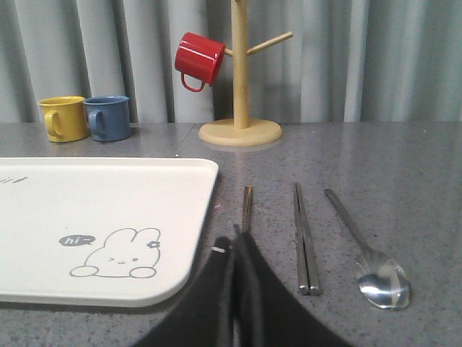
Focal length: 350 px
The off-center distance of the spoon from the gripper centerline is 0.109 metres right.
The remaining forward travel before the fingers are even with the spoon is 0.119 metres.
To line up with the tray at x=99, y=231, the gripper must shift left.
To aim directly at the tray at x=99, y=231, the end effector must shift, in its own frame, down.
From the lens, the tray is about 0.333 metres away.
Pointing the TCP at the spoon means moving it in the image down.
